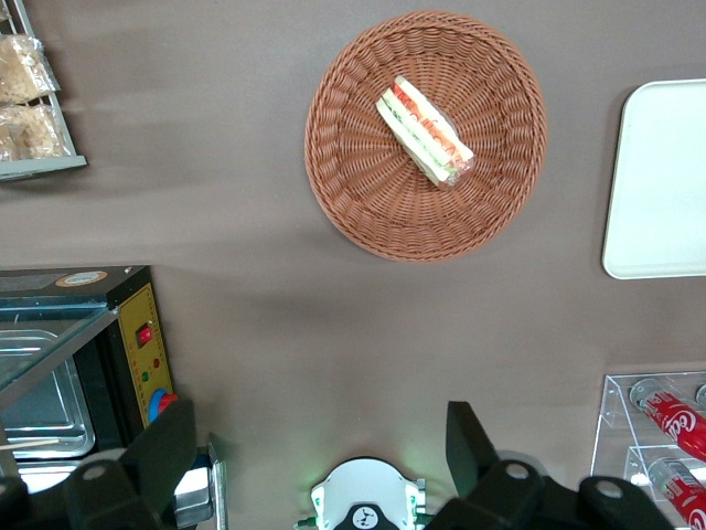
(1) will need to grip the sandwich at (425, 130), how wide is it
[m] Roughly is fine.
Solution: 0.05 m
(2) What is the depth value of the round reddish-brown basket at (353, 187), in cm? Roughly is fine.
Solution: 58 cm
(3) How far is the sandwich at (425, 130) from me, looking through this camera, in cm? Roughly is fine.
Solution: 47 cm
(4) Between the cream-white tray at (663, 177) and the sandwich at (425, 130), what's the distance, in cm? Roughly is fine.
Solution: 36 cm
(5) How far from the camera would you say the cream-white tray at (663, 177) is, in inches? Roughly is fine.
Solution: 23 in
